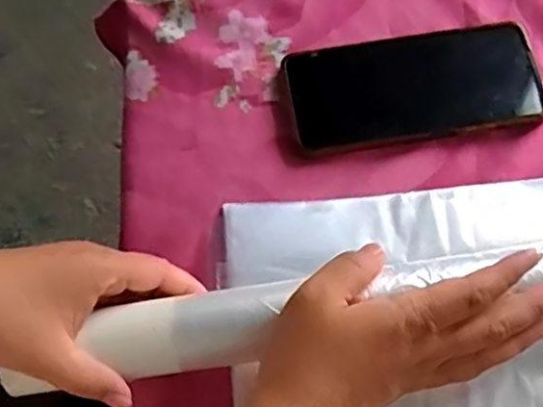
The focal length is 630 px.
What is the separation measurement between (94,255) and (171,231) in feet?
0.285

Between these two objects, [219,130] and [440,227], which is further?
[219,130]

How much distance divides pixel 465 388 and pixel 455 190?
117 millimetres

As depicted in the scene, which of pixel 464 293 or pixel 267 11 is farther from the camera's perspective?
pixel 267 11

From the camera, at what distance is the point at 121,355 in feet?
1.019

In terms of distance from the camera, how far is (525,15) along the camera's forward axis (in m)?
0.442

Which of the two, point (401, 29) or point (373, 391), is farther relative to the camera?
point (401, 29)

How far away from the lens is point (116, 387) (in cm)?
30.3

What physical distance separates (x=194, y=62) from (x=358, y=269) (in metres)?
0.217

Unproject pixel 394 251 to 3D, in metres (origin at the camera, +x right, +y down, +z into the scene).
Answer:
(0.071, 0.029, 0.361)

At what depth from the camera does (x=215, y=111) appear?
1.398ft

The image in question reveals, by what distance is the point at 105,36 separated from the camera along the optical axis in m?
0.488

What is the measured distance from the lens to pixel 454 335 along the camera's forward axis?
0.289 m

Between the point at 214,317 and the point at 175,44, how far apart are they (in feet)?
0.721

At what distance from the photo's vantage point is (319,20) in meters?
0.443

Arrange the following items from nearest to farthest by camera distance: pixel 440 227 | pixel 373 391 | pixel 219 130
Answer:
pixel 373 391, pixel 440 227, pixel 219 130

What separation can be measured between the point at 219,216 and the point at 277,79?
0.353 feet

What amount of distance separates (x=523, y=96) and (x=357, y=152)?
0.111 metres

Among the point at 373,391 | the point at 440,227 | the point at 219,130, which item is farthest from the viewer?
the point at 219,130

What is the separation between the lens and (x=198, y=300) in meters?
0.322

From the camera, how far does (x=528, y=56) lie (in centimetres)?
41.1

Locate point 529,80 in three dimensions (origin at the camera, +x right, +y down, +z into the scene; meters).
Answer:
(0.164, -0.077, 0.403)

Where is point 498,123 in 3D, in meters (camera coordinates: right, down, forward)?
(0.143, -0.049, 0.398)
